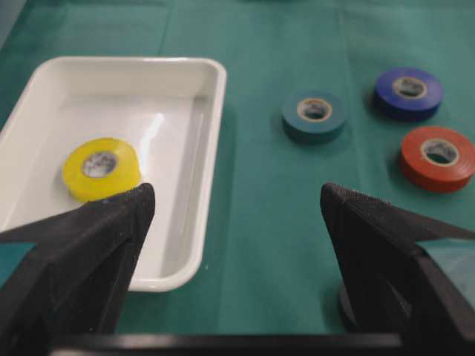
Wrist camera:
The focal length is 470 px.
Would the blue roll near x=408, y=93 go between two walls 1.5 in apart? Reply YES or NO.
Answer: NO
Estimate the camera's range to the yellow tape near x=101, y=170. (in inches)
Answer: approximately 18.9 in
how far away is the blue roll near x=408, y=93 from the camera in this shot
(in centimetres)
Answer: approximately 55.0 cm
